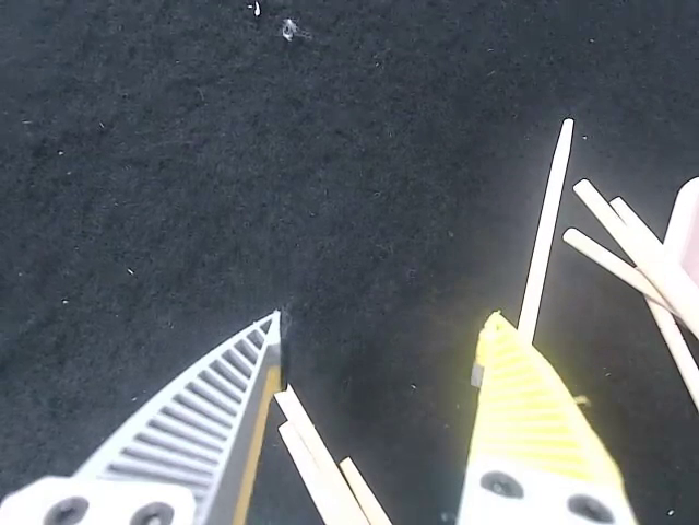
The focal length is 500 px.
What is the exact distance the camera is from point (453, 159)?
0.200 meters

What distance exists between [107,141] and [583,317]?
186 mm

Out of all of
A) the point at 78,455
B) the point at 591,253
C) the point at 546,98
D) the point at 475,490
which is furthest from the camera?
the point at 546,98

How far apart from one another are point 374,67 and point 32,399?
0.175m

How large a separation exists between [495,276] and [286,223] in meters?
0.079

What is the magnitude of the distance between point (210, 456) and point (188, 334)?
8.0 cm

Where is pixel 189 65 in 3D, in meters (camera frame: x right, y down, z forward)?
(-0.059, -0.076, 0.200)

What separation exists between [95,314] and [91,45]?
0.110 metres

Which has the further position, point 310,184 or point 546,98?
point 546,98

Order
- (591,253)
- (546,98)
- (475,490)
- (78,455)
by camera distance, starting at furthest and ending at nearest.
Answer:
(546,98) > (591,253) > (78,455) > (475,490)

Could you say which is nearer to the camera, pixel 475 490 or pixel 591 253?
pixel 475 490

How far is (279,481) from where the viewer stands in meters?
0.151

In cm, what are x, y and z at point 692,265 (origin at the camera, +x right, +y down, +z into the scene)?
(13.4, 0.4, 18.7)

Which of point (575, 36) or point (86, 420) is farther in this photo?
point (575, 36)

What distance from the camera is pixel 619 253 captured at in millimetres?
193

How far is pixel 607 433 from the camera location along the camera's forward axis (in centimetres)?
16.6

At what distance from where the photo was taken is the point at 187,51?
0.202 meters

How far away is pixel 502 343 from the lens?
0.112m

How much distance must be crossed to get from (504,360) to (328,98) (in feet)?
0.443

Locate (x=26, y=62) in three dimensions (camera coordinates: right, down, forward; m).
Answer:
(-0.120, -0.074, 0.192)

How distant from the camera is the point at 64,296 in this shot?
6.42 inches

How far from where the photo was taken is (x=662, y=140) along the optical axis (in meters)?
0.215

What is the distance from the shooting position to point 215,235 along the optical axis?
0.176m
